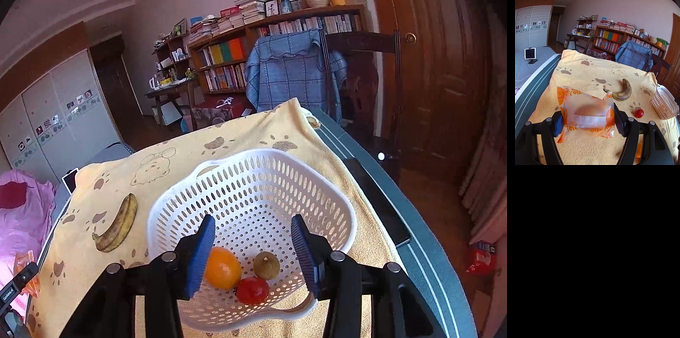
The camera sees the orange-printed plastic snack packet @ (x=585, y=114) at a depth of 84mm.
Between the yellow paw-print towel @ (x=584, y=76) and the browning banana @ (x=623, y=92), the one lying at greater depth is the yellow paw-print towel.
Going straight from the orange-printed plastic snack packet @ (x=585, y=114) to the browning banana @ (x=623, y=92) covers 196mm.
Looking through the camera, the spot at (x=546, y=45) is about 2530mm away.
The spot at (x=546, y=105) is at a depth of 157mm.
